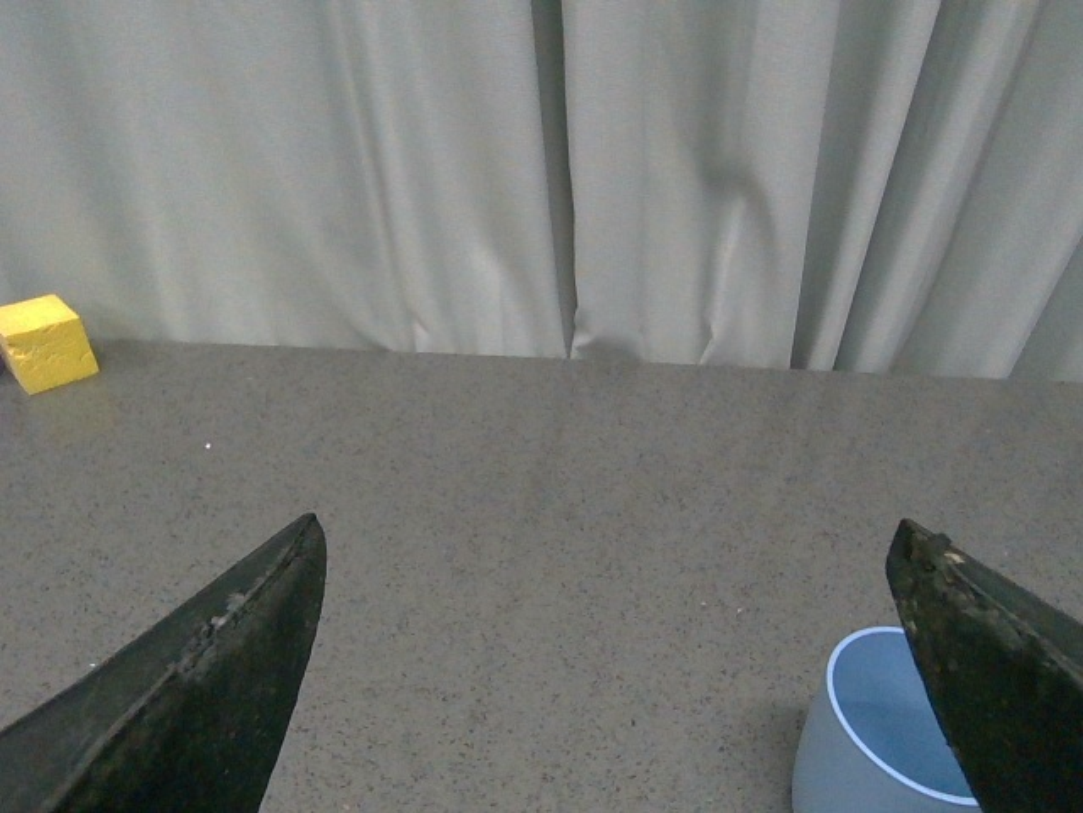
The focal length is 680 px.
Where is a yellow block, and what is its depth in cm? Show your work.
Location: (44, 342)
Edges: (30, 301), (59, 387)
Span in the image = √((59 − 30)² + (387 − 301)²) = 91 px
Physical span ≈ 8.1 cm
Distance = focal length × physical span / span in the image = 680 × 8.1 / 91 = 60.5 cm
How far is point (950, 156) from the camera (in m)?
0.585
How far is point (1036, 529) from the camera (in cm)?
52.9
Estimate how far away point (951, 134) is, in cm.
57.6
